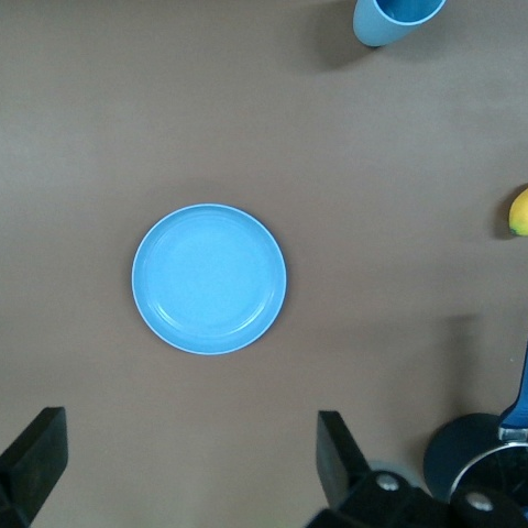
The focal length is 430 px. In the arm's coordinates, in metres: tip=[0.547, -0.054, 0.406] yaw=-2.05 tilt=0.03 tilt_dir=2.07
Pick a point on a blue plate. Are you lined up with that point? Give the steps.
Blue plate: pixel (210, 274)
Going straight down, the gripper lands at: (218, 267)
Error right in the picture ≈ -0.010 m
Error up in the picture ≈ -0.009 m
Picture right, in the arm's axes = (cos(yaw), sin(yaw)) = (cos(-2.05), sin(-2.05)) = (-0.461, -0.887)
Picture up, in the arm's axes = (-sin(yaw), cos(yaw)) = (0.887, -0.461)
Move = error right × picture right + error up × picture up = -0.010 × (-0.461, -0.887) + (-0.009) × (0.887, -0.461) = (-0.003, 0.013) m
Goal = tip + move = (0.547, -0.054) + (-0.003, 0.013) = (0.544, -0.041) m
Length of the move = √((-0.003)² + 0.013²) = 0.013 m
Lined up (within 0.02 m)? 0.013 < 0.02, so yes
